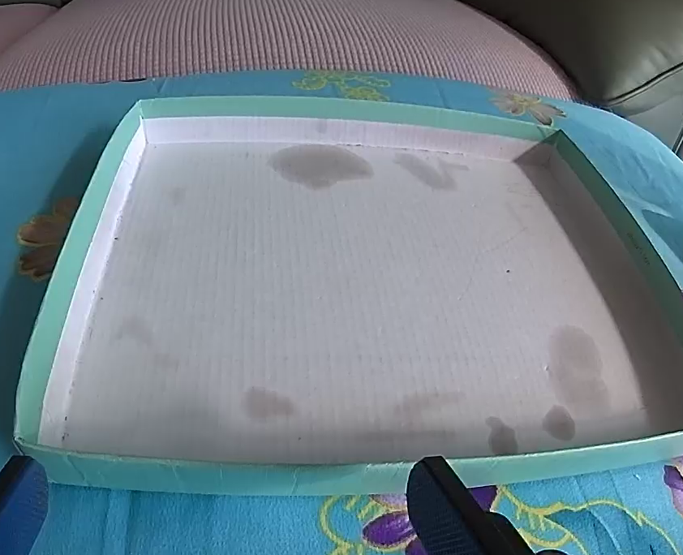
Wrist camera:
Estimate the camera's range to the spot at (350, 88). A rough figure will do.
15 inches
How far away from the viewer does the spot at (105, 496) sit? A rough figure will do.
5 inches
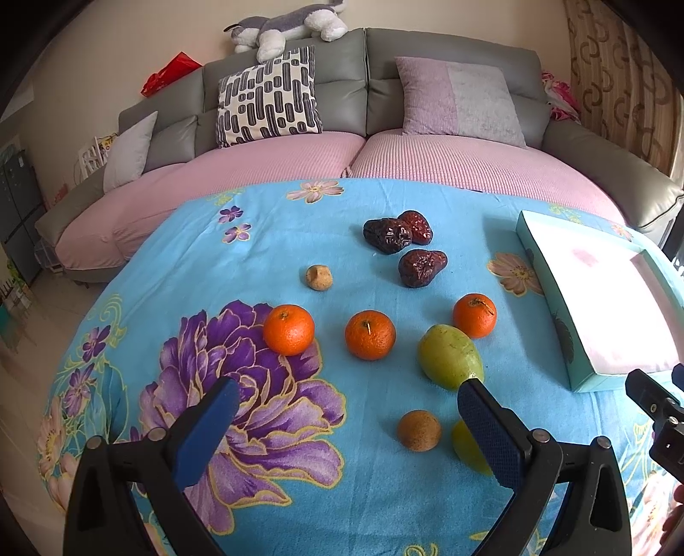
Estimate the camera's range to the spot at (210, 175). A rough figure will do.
22 inches
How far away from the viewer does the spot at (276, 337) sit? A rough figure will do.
7 inches
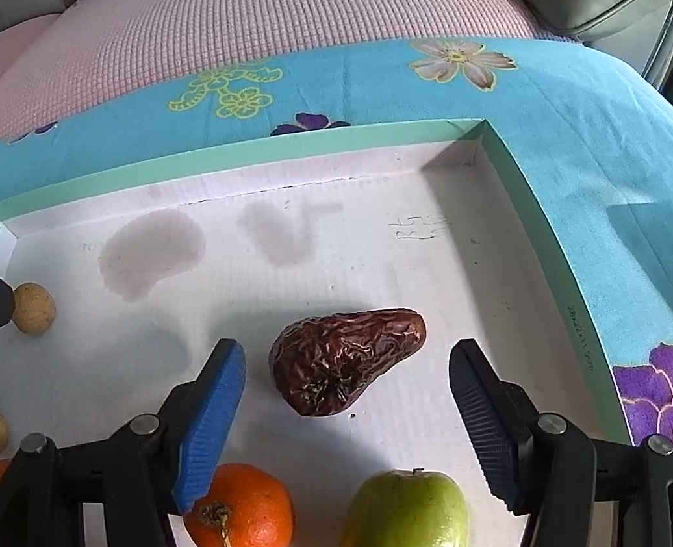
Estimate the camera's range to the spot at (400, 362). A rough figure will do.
6 inches
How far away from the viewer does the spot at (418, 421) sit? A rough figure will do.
5 inches
